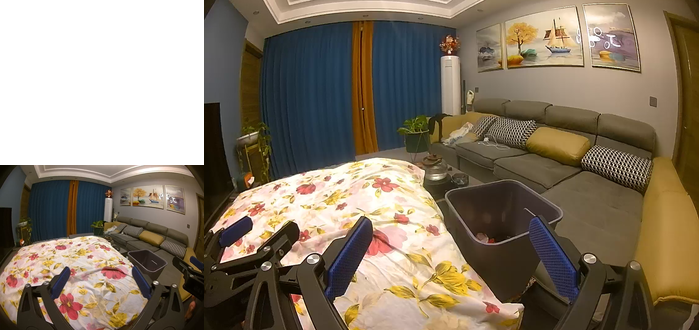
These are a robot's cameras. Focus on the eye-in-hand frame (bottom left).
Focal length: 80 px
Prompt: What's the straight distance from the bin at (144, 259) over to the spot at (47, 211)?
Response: 3.10 m

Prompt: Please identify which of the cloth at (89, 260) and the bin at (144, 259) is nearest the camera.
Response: the cloth

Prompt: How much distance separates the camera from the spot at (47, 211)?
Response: 2.12 m

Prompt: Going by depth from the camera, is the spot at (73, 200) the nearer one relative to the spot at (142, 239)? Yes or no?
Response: no

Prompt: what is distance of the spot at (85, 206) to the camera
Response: 2.80 m

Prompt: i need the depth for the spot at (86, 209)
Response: 2.89 m

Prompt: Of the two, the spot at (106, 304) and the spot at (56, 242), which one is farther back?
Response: the spot at (56, 242)

